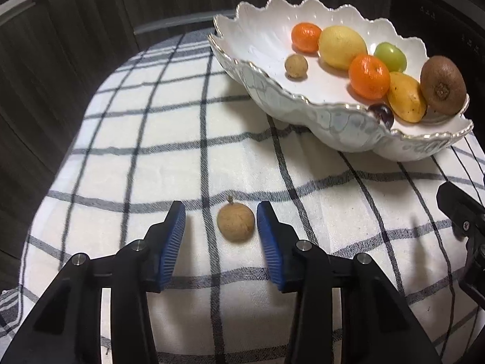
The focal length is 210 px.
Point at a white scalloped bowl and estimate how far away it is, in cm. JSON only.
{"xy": [257, 34], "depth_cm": 22.8}
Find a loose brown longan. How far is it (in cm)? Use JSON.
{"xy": [235, 223], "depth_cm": 11.1}
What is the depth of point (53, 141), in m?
0.684
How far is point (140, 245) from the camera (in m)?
0.075
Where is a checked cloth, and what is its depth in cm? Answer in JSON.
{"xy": [162, 133], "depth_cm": 18.5}
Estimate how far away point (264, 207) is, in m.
0.109
